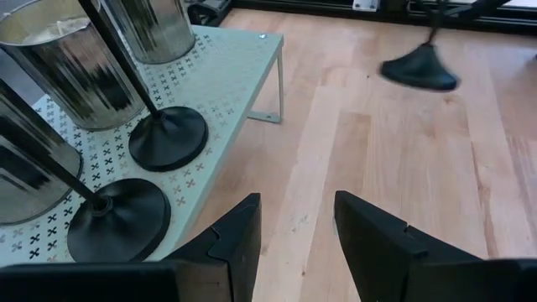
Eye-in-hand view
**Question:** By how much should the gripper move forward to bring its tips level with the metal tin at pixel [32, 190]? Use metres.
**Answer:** 0.072 m.

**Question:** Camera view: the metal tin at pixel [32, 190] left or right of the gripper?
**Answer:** Left.

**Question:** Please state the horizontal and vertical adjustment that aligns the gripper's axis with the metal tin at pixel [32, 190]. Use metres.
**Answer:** Left by 0.179 m; down by 0.033 m.

